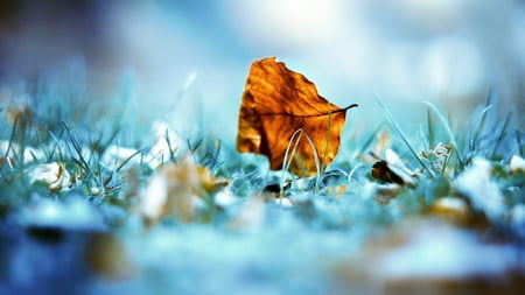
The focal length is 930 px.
<question>Given 100 cm, is the grass blade located at (404, 137) nearer the camera than that?</question>
<answer>Yes.</answer>
<question>please estimate depth for the fallen leaf fragment located at (286, 117)
Answer in cm. Digits only.</question>
<answer>42.3</answer>
<question>Let me know the depth of the surface at (55, 236). Answer in cm. Digits only.</question>
<answer>31.2</answer>
